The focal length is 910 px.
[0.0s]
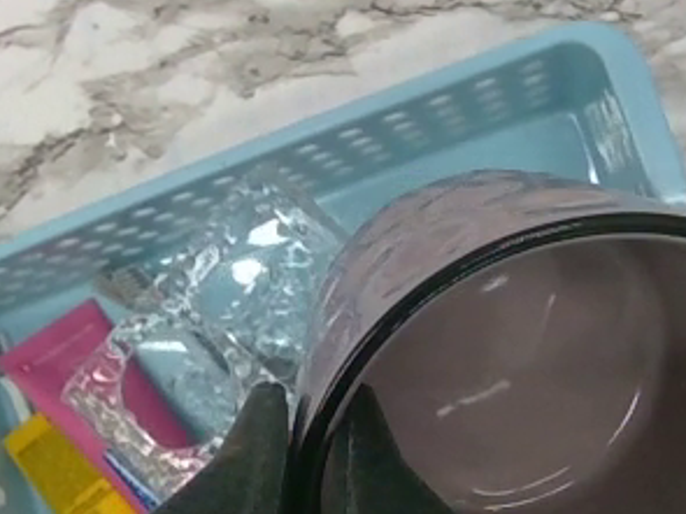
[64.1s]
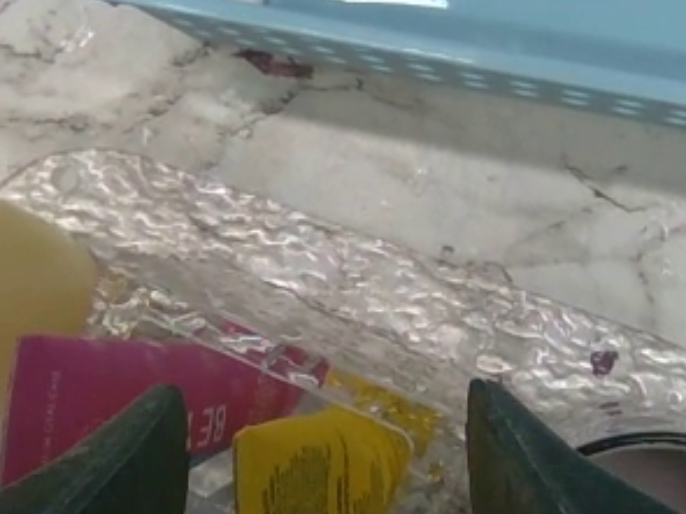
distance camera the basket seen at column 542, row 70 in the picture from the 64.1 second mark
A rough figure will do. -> Looks like 0.21 m.
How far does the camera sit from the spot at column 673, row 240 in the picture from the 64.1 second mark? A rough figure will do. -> Depth: 0.28 m.
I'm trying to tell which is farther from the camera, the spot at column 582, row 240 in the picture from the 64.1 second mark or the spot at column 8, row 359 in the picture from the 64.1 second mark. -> The spot at column 582, row 240 in the picture from the 64.1 second mark is further away.
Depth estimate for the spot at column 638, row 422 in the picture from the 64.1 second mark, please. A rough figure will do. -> Somewhere near 0.28 m.
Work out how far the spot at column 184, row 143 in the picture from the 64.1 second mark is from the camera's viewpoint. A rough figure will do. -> Its depth is about 0.32 m.
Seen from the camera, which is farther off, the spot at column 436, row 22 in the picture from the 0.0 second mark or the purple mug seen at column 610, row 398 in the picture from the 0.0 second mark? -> The spot at column 436, row 22 in the picture from the 0.0 second mark, by depth.
